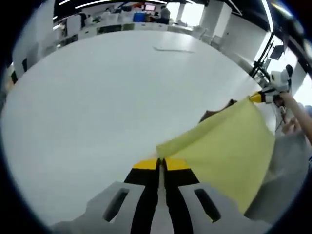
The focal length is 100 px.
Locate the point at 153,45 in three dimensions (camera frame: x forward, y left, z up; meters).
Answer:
(0.416, 0.029, 0.333)

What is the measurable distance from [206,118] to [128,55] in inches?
12.56

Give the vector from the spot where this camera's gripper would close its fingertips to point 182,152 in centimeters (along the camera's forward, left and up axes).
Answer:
(1.1, -3.4, -0.2)

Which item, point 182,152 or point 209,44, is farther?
point 209,44

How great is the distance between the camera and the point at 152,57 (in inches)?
12.46

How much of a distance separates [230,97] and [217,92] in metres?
0.051

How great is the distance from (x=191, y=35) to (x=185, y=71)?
2358 millimetres

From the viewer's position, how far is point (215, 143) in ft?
0.507

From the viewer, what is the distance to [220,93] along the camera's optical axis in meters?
0.258

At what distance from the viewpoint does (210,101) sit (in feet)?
0.741

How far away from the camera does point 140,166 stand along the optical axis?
3.53 inches

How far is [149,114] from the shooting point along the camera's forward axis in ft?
0.576

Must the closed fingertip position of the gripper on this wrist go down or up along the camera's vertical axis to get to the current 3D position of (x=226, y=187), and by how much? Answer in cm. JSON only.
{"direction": "down", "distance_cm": 6.5}

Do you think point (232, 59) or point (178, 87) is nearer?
point (178, 87)

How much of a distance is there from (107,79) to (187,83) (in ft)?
0.647

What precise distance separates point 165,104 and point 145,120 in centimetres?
5.1

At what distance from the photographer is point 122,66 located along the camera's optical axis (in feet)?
0.841

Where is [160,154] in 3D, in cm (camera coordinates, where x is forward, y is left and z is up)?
(12.3, 0.0, -5.0)

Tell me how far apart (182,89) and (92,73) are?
0.239 m

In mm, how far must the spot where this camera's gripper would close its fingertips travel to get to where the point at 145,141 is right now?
31

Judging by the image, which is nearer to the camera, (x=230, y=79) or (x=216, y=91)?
(x=216, y=91)

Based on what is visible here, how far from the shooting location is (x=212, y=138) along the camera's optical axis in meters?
0.161

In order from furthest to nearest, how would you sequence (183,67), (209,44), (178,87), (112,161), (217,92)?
(209,44) > (183,67) > (217,92) > (178,87) > (112,161)

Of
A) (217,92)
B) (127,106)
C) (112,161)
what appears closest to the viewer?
(112,161)

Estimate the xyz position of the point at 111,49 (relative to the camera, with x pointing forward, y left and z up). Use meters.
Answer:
(0.336, 0.205, 0.273)

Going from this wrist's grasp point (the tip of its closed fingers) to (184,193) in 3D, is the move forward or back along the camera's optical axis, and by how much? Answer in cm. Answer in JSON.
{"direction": "back", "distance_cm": 7.1}

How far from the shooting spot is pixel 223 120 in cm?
19.2
